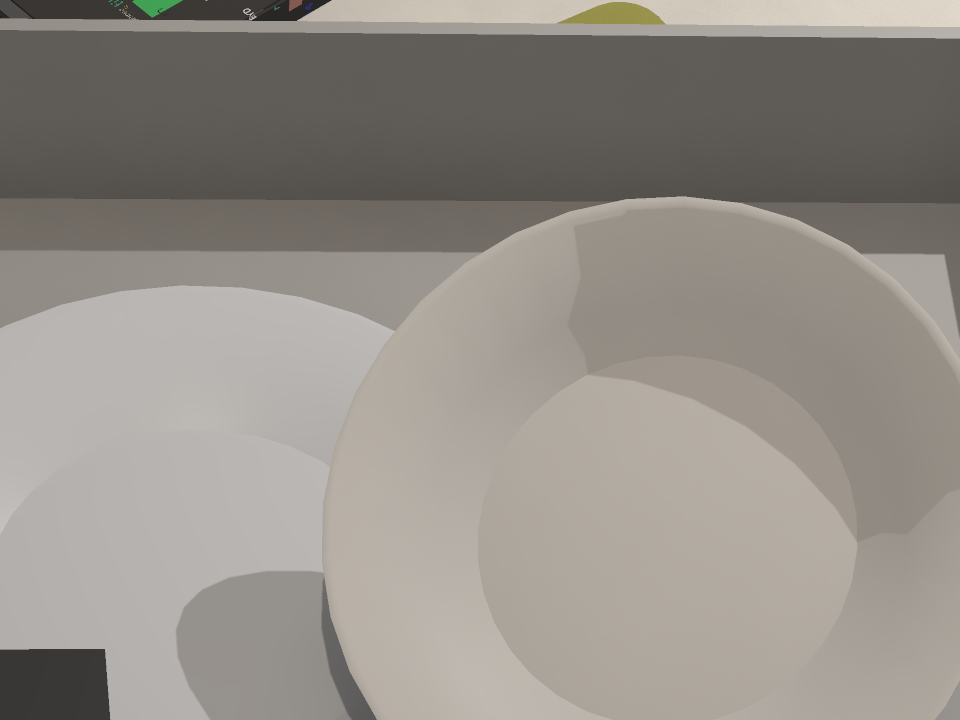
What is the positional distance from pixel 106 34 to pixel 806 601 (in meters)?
0.278

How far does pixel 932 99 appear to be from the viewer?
1.161m

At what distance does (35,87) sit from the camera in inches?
44.79

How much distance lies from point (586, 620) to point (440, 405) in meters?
0.073

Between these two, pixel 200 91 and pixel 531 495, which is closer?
pixel 531 495

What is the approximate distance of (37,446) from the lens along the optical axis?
3.595 ft

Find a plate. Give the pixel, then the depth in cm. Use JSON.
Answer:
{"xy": [653, 482], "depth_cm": 104.0}

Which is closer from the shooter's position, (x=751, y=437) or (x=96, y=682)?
(x=96, y=682)

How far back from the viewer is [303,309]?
1.124 metres

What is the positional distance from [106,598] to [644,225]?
0.611ft

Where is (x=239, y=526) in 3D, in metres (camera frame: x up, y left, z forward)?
(-0.048, 0.070, 1.084)

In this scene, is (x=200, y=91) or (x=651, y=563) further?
(x=200, y=91)

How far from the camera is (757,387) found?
41.08 inches

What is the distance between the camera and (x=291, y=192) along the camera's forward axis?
117.7 centimetres

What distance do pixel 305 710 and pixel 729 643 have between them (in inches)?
4.73

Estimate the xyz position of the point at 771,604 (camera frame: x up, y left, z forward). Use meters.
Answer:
(-0.067, -0.080, 1.025)

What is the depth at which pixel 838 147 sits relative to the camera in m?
1.175

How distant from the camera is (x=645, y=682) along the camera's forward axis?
1.024m
